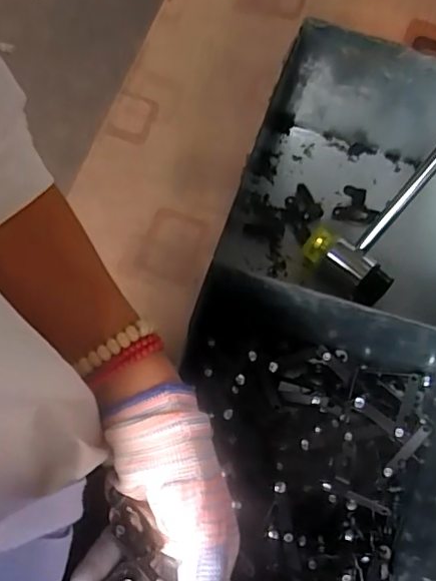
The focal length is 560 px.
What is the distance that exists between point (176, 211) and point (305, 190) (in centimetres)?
96.2

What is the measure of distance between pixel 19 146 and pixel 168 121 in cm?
127.6

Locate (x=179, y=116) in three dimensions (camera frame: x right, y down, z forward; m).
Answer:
(-0.107, -0.433, 1.537)

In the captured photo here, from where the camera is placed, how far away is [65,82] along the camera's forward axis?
1.675 meters

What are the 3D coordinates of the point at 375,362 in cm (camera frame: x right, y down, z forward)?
(12.8, 6.3, 47.3)

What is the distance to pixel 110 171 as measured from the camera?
147.7 cm

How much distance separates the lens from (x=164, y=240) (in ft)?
4.845

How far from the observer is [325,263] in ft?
1.655

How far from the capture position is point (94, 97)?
167.6cm

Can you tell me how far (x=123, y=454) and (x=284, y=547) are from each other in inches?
6.53

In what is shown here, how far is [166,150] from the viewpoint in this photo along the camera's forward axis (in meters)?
1.491

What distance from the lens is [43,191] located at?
31.9 centimetres

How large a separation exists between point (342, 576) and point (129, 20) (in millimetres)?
1587

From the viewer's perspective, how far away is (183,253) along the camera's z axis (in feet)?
4.831

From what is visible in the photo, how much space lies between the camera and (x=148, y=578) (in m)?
0.285

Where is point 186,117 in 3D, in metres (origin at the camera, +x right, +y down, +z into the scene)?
(-0.089, -0.429, 1.532)

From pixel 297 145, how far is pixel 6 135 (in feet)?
1.074

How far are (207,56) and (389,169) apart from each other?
3.864ft
